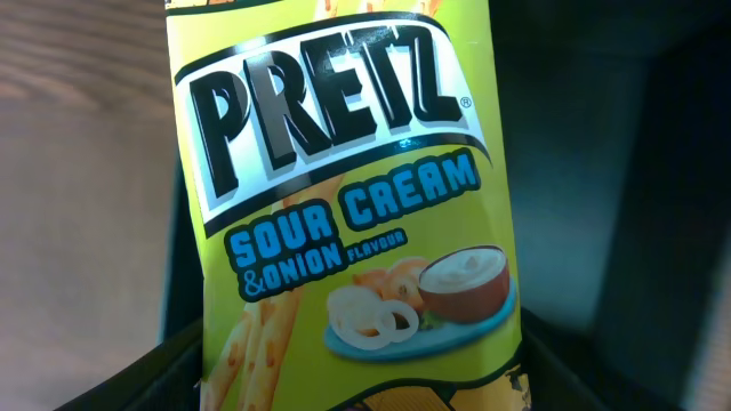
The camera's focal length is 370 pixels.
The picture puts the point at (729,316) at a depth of 180 mm.
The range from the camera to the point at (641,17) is 175 mm.
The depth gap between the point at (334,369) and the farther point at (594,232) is 121 mm.
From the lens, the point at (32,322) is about 273 mm away.
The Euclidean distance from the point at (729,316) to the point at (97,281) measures 374 mm.
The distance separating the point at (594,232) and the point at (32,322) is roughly 381 mm.
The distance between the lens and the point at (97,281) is 258 mm.
